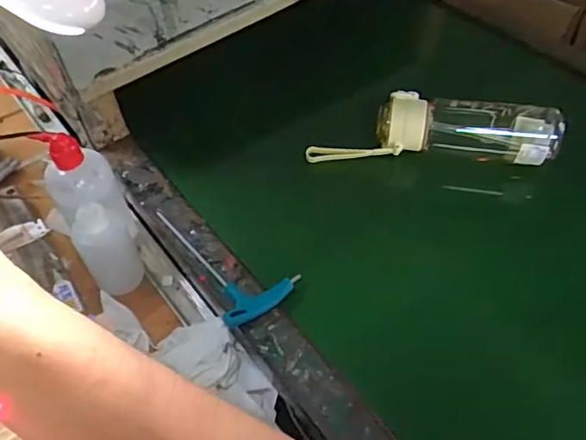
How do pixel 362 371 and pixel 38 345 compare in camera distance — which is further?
pixel 362 371

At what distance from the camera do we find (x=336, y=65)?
96.9cm

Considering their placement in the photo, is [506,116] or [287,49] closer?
[506,116]

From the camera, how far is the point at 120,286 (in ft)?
2.146

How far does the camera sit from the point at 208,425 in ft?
0.713

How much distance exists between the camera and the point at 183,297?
0.694m

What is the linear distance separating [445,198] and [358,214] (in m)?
0.133

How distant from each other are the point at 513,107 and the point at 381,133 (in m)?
0.175

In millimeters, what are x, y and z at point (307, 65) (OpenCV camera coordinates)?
(27, -289, 974)

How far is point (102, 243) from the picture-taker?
1.992 feet

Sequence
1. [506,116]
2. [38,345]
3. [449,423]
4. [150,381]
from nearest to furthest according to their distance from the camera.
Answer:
[38,345]
[150,381]
[449,423]
[506,116]

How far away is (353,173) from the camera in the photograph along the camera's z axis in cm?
81.3

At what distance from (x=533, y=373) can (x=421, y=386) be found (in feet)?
0.548

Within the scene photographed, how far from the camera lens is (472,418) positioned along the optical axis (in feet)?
1.756

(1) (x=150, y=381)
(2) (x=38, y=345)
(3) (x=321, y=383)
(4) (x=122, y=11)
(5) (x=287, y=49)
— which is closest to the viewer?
(2) (x=38, y=345)

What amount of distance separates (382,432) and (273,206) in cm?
49.2

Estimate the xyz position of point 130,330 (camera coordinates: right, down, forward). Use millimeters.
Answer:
(-193, 131, 618)

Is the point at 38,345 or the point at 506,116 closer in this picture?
the point at 38,345

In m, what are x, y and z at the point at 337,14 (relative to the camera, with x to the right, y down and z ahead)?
(0.081, -0.373, 0.947)

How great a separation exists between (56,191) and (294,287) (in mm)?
289

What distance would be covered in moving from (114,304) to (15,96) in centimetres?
53.2

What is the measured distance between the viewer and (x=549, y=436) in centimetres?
43.4

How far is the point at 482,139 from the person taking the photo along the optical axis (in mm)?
696
